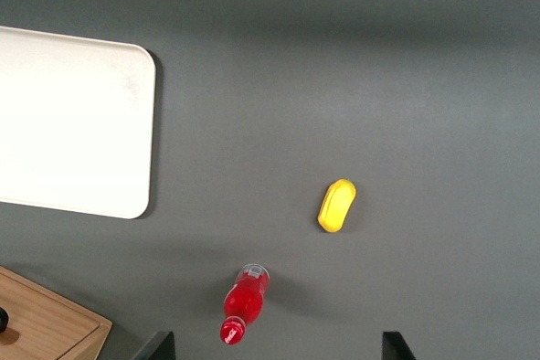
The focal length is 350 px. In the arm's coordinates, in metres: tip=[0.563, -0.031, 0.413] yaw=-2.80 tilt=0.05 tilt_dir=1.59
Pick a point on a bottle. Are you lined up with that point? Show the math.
Bottle: at (242, 304)
Where the gripper would land: (295, 206)
Error right in the picture: about -0.068 m
Error up in the picture: about -0.110 m
Picture right, in the arm's axes = (cos(yaw), sin(yaw)) = (cos(-2.80), sin(-2.80)) = (-0.942, -0.335)
Picture up, in the arm's axes = (-sin(yaw), cos(yaw)) = (0.335, -0.942)
Move = error right * picture right + error up * picture up = -0.068 * (-0.942, -0.335) + (-0.110) * (0.335, -0.942) = (0.027, 0.126) m
Goal = tip + move = (0.563, -0.031) + (0.027, 0.126) = (0.590, 0.095) m
Length of the move = sqrt(0.027^2 + 0.126^2) = 0.129 m
Lined up (within 0.02 m)? 0.129 >= 0.02, so no
